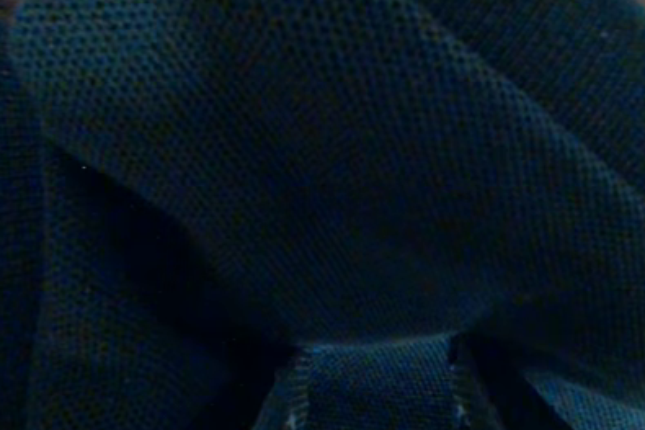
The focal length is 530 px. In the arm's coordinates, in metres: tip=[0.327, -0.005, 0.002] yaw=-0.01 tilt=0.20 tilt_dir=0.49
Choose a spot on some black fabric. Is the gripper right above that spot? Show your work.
Black fabric: at (374, 206)
Spot straight below the gripper: (364, 356)
Gap right in the picture ≈ 0.001 m
Gap up in the picture ≈ 0.031 m
Picture right, in the arm's axes = (cos(yaw), sin(yaw)) = (cos(-0.01), sin(-0.01)) = (1.000, -0.010)
Picture up, in the arm's axes = (-sin(yaw), cos(yaw)) = (0.010, 1.000)
Move = gap right × picture right + gap up × picture up = 0.001 × (1.000, -0.010) + 0.031 × (0.010, 1.000) = (0.001, 0.031) m
New position = tip + move = (0.327, -0.005) + (0.001, 0.031) = (0.328, 0.026) m
Distance to move = √(0.001² + 0.031²) = 0.031 m
Lined up (within 0.02 m)? 0.031 ≥ 0.02, so no
